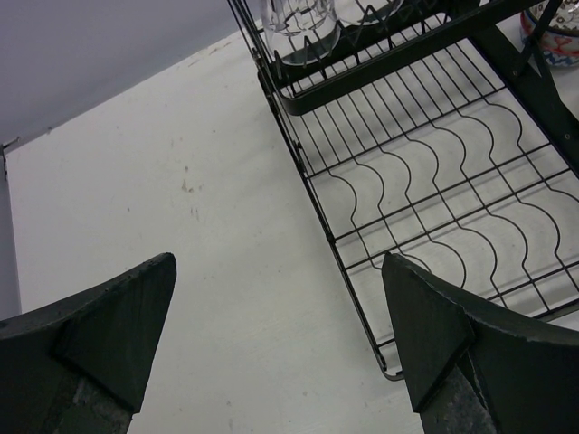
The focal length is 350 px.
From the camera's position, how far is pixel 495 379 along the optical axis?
73 millimetres

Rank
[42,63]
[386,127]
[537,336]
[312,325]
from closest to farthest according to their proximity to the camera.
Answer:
[537,336] < [312,325] < [386,127] < [42,63]

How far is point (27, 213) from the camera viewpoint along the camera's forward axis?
1.884 ft

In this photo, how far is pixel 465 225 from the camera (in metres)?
0.408

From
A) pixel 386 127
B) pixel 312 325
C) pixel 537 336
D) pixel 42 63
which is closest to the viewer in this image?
pixel 537 336

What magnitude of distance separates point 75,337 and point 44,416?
0.016 metres

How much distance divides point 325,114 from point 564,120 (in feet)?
0.912

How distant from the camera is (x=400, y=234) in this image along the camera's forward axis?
0.422 metres

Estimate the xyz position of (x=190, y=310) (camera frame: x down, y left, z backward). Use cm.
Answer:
(11.9, 13.7, -46.0)

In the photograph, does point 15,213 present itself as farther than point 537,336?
Yes

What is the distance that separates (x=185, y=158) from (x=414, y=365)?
1.602 feet

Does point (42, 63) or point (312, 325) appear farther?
point (42, 63)

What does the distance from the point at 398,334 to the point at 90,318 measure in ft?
0.330

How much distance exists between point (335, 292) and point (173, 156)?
0.321 meters

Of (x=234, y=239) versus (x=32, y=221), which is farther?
(x=32, y=221)

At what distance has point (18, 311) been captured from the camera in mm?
523

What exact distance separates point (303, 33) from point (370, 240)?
248 millimetres

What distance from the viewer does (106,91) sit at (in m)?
0.620

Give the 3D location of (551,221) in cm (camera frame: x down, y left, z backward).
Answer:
(0.2, -28.5, -38.8)

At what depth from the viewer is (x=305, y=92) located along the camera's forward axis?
0.734 feet

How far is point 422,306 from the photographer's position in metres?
0.109

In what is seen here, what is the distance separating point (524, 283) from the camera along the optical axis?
37.5 centimetres

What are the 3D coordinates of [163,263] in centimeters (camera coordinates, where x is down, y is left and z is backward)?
(1.7, 5.2, -14.0)
